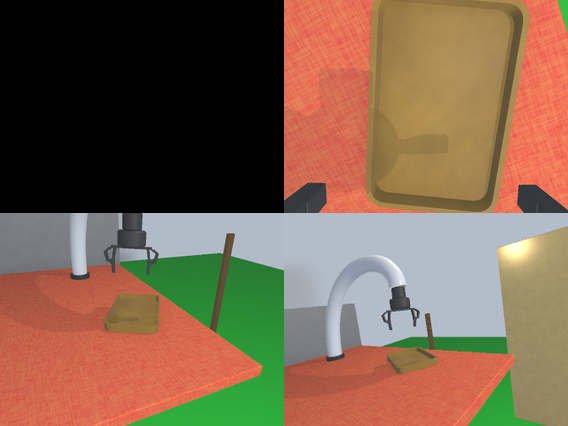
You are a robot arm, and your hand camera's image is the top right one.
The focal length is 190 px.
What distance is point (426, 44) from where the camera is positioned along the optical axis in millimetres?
207

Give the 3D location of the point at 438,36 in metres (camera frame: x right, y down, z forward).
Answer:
(0.013, -0.077, 0.205)

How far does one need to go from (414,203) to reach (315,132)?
151 millimetres

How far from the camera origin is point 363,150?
23.5 centimetres

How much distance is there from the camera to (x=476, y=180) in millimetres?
234

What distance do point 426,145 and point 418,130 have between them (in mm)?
21

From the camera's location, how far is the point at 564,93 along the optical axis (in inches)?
8.48

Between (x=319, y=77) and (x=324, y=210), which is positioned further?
(x=324, y=210)

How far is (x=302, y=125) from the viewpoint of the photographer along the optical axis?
23.1 centimetres

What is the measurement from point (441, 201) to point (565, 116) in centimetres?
18.1

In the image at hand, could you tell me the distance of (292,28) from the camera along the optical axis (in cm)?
21.1

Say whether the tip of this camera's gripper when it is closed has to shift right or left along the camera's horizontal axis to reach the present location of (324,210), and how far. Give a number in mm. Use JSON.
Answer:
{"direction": "left", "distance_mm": 136}

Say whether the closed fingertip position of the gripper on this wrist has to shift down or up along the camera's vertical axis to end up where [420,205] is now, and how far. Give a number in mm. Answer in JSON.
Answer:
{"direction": "down", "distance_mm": 77}

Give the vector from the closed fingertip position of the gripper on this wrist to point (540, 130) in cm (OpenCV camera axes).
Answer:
(13.9, -1.3, 13.5)

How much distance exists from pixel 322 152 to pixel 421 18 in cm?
20.3

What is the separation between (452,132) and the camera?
0.224 meters

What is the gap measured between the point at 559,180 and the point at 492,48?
0.612 ft

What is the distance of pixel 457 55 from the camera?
20.8cm

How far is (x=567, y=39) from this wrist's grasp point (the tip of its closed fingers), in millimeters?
228

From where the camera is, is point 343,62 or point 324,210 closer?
point 343,62

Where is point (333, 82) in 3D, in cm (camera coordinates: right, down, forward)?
(-10.9, -2.9, 22.0)

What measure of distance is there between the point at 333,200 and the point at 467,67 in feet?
0.799

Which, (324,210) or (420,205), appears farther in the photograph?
(324,210)

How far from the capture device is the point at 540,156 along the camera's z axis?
9.03 inches

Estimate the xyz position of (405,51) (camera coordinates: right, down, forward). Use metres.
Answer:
(-0.023, -0.062, 0.209)
